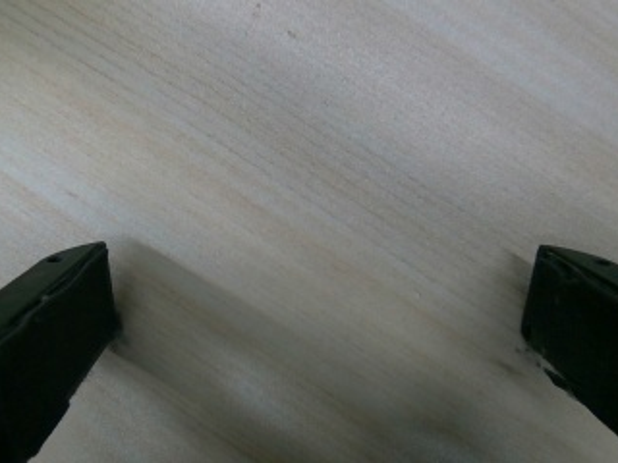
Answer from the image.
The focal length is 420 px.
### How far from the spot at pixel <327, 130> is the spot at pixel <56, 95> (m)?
About 0.06 m

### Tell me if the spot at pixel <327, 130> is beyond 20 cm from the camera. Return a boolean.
False

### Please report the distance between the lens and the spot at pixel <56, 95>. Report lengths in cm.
About 9 cm

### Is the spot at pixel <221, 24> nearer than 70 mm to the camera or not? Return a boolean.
False

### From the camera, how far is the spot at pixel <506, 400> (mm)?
About 103 mm

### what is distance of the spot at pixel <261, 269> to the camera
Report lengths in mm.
About 98 mm

